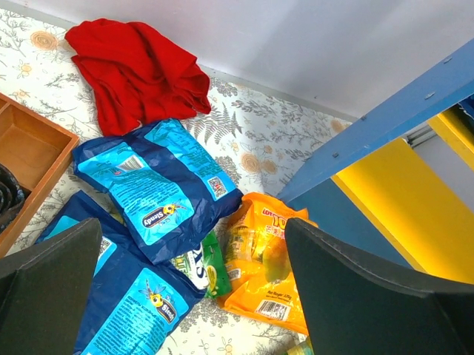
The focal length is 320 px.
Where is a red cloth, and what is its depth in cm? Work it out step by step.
Location: (144, 75)
Edge pixels: (88, 82), (192, 55)
Span in pixels = √((192 - 88)² + (82 - 55)²) = 107 px
Physical span ≈ 16.1 cm
Distance = focal length · physical span / span in pixels = 320 · 16.1 / 107 = 48.1 cm
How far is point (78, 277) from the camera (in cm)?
11.8
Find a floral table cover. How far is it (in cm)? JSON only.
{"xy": [259, 132], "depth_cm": 60.5}
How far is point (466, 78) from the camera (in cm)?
29.6
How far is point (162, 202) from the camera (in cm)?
38.7
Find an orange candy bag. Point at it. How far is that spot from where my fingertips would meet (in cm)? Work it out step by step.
Where the fingertips would meet: at (194, 221), depth ≈ 14.9 cm
Orange candy bag: at (264, 299), depth ≈ 39.5 cm
Forward = object depth - fingertip depth = 39.5 - 14.9 = 24.6 cm
Right of the fingertips ≈ 8.3 cm
Down from the fingertips ≈ 13.0 cm
Distance = √(forward² + right² + down²) = √(24.6² + 8.3² + 13.0²) = 29.0 cm
